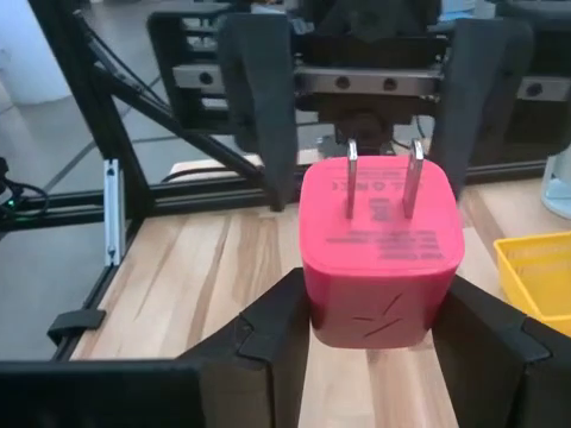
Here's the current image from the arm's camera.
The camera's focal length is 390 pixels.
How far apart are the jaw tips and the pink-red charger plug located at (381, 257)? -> That's about 35mm.
